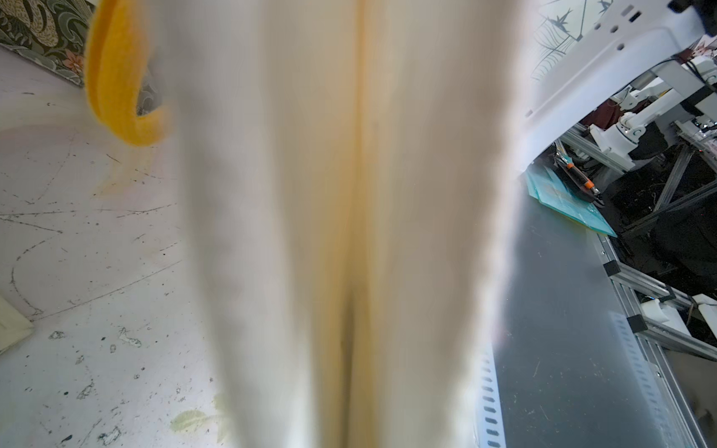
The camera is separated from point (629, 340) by 55 cm.
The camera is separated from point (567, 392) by 42 cm.
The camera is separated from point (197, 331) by 27 cm.
